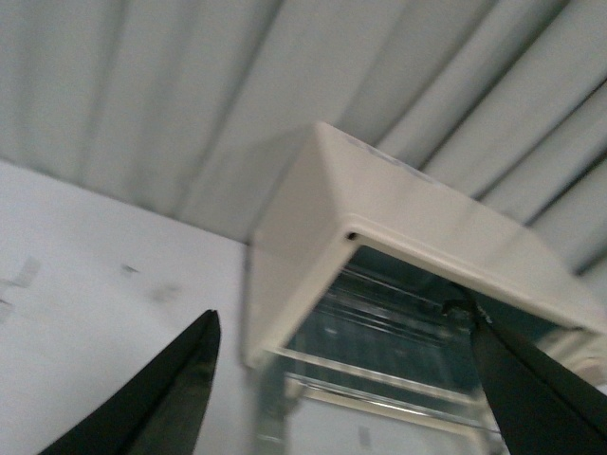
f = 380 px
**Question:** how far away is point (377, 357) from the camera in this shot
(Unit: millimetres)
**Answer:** Estimated at 418 mm.

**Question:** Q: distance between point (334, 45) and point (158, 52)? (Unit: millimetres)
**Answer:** I get 172 mm.

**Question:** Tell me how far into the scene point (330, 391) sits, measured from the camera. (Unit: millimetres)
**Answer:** Close to 344 mm.

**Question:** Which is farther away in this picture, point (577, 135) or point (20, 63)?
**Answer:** The more distant is point (577, 135).

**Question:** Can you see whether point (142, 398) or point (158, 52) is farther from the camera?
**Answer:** My answer is point (158, 52).

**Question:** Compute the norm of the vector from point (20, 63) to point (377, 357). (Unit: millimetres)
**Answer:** About 476 mm apart.

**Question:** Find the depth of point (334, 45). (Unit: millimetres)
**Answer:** Somewhere near 370 mm.

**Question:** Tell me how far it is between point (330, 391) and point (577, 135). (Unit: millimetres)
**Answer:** Close to 404 mm.

